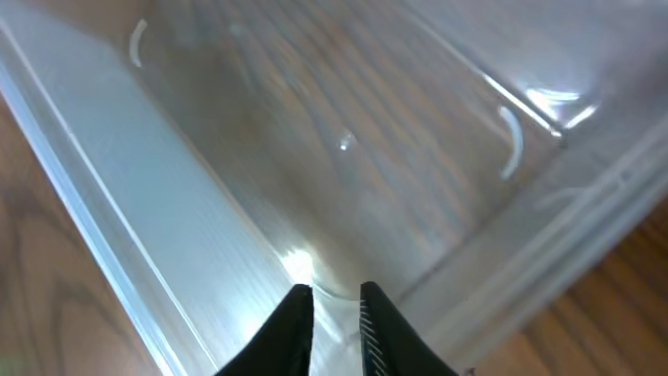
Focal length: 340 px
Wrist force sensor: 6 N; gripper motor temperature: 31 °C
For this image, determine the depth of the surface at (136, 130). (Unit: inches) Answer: 10.1
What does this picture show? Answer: It shows a close-up view into an empty-looking clear plastic container on a wood-grain surface, with dark gripper fingertips at the bottom edge.
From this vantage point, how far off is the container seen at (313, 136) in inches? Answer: 8.3
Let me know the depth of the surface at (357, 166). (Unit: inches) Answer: 7.9
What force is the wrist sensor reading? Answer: 6 N
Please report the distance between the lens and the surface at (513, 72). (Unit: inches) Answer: 7.2
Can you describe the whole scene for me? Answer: A see-through container with raised sides fills most of the view, and brown wood grain shows through its base and around it. Bright reflections shine off the plastic, and the image is somewhat blurry. Two black gripper tips poke in from the bottom edge.
